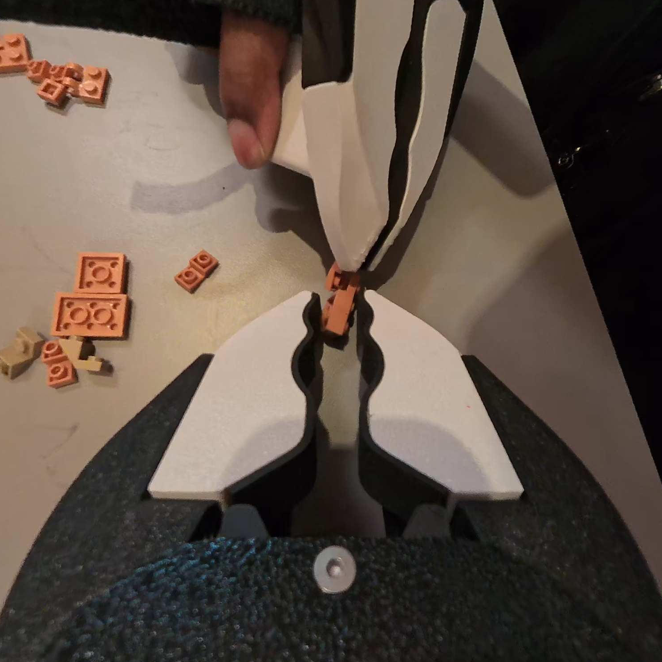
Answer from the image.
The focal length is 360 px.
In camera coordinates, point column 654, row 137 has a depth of 14 cm.
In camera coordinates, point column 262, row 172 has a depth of 16 cm.
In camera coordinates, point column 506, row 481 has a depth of 6 cm.
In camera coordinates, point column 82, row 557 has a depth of 6 cm.
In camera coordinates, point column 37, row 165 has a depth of 15 cm.
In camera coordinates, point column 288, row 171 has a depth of 16 cm.
